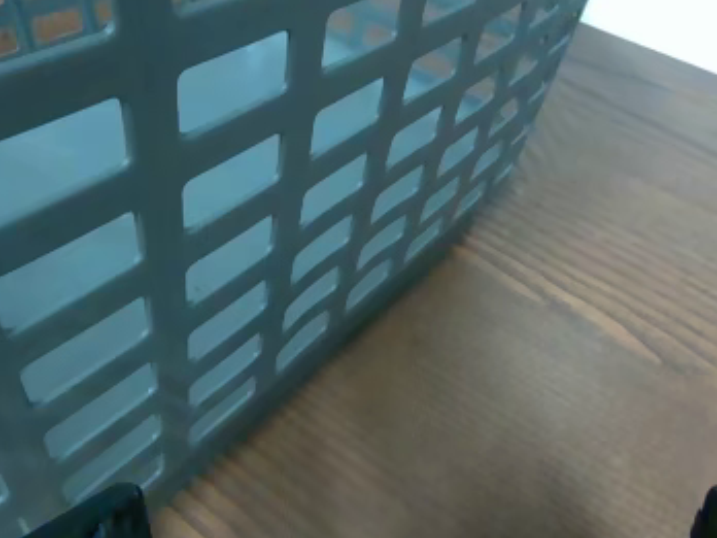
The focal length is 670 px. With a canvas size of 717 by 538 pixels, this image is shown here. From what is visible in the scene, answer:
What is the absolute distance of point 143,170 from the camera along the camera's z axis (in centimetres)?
11.5

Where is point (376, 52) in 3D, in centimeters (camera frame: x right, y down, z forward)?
(0.4, -4.8, 15.1)

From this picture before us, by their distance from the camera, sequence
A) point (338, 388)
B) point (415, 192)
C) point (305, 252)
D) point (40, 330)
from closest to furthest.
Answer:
point (40, 330) < point (305, 252) < point (415, 192) < point (338, 388)

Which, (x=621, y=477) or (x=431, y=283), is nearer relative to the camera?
(x=621, y=477)

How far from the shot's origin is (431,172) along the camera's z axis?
22.4 cm

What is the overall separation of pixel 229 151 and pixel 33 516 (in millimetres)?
95

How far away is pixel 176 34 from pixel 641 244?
12.48 inches

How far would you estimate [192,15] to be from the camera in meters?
0.105

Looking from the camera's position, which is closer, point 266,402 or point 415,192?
point 415,192

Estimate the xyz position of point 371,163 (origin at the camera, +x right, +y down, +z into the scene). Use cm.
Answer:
(0.4, -2.9, 18.4)

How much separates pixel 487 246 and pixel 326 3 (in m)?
0.234

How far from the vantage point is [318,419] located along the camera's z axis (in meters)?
0.264

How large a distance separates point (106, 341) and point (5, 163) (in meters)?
0.173

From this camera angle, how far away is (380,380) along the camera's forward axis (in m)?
0.280

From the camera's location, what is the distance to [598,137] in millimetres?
437

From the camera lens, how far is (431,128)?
0.228m

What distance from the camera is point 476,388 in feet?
0.923

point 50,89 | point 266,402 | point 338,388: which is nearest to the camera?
point 50,89

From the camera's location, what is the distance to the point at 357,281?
0.234m

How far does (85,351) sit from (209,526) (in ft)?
0.253

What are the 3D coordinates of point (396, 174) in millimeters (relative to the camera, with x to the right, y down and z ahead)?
(12, -28, 201)

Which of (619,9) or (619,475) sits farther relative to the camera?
(619,9)

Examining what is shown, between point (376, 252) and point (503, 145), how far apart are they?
0.088 meters
